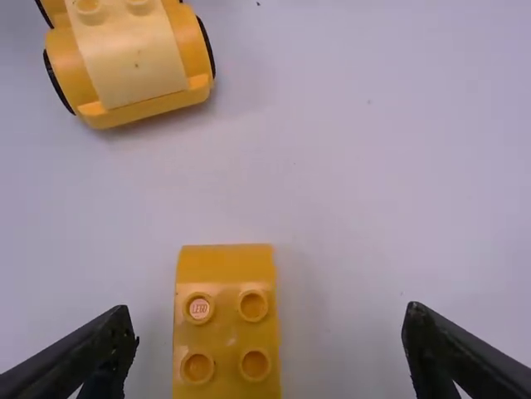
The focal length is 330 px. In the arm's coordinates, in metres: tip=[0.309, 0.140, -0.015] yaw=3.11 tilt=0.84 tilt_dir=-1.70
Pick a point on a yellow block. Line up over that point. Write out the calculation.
Yellow block: at (226, 328)
Going straight down, the gripper lands at: (267, 323)
Gap right in the image: about -0.012 m
Gap up in the image: about -0.002 m
Image right, in the arm's axes = (cos(yaw), sin(yaw)) = (cos(3.11), sin(3.11)) = (-1.000, 0.032)
Image up, in the arm's axes = (-sin(yaw), cos(yaw)) = (-0.032, -1.000)
Move = gap right * image right + gap up * image up = -0.012 * (-1.000, 0.032) + (-0.002) * (-0.032, -1.000) = (0.012, 0.002) m
Goal = tip + move = (0.309, 0.140) + (0.012, 0.002) = (0.321, 0.142) m
Length of the move = sqrt(0.012^2 + 0.002^2) = 0.012 m
Already lined up (within 0.02 m)? 0.012 < 0.02, so yes
